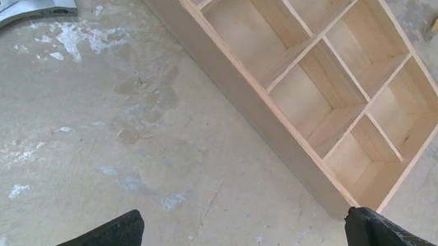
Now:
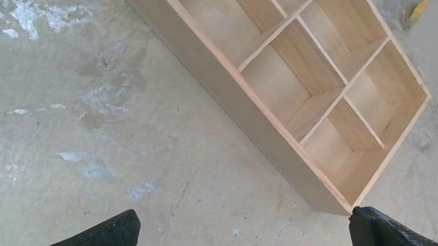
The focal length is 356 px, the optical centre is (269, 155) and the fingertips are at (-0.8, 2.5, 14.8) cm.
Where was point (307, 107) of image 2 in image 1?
[328, 120]
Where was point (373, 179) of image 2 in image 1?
[393, 190]
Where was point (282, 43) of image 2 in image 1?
[307, 59]
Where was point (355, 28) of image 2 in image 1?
[378, 43]
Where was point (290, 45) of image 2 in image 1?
[314, 62]
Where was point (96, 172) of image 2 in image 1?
[132, 184]
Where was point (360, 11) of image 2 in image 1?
[384, 27]
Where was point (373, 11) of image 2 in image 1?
[397, 28]
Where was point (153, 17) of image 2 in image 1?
[186, 39]
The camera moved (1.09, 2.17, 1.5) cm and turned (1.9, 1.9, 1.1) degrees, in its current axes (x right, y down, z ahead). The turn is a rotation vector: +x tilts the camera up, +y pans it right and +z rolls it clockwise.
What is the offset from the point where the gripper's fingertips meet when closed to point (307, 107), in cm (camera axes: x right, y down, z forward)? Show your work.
Match in image 1: (328, 120)
Lens distortion: small
Corrected for the turn = (328, 120) rotated by (-1.9, -1.9, -1.1) degrees = (315, 131)
Shift in y = 131 − 107 = 24 px
Pixels from centre = 131 − 155 = -24 px
Depth = (focal length × move down − pixels from centre × move ahead) / shift = (356 × 2.17 − (-24) × 1.5) / 24 = (772.52 − (-36)) / 24 = 808.52 / 24 = 33.7 cm
Right of the camera = (x − centre x) × depth / focal length = (307 − 269) × 33.7 / 356 = 3.6 cm
Down from the camera = (y − centre y) × depth / focal length = (107 − 155) × 33.7 / 356 = -4.5 cm
From the fingertips = (right, down, depth) − fingertips = (3.6, -4.5, 33.7) − (-0.8, 2.5, 14.8) = (4.4, -7.0, 18.9) cm
Would the fingertips close on that exact spot? no
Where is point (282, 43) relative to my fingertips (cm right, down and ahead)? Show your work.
Match in image 1: (307, 59)
Lens distortion: small
Corrected for the turn = (307, 59) rotated by (-1.9, -1.9, -1.1) degrees = (293, 71)
Shift in y = 71 − 43 = 28 px
Pixels from centre = 71 − 155 = -84 px
Depth = (focal length × move down − pixels from centre × move ahead) / shift = (356 × 2.17 − (-84) × 1.5) / 28 = (772.52 − (-126)) / 28 = 898.52 / 28 = 32.1 cm
Right of the camera = (x − centre x) × depth / focal length = (282 − 269) × 32.1 / 356 = 1.2 cm
Down from the camera = (y − centre y) × depth / focal length = (43 − 155) × 32.1 / 356 = -10.1 cm
From the fingertips = (right, down, depth) − fingertips = (1.2, -10.1, 32.1) − (-0.8, 2.5, 14.8) = (2.0, -12.6, 17.3) cm
Would the fingertips close on that exact spot? no
